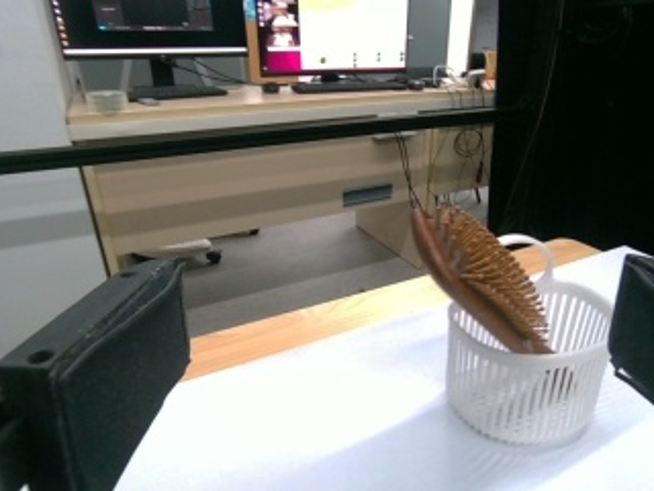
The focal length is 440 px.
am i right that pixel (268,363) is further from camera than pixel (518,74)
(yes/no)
No
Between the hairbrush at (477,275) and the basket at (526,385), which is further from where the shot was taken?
The basket
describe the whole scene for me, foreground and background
Two black gripper fingers frame a table with a white surface and wooden edge, where a white plastic basket holds a brown hairbrush. Behind it is a light wood desk with two monitors, keyboards and some cables. The floor under the desk is grey.
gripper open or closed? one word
Open
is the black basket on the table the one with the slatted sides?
The slatted basket is white, not black.
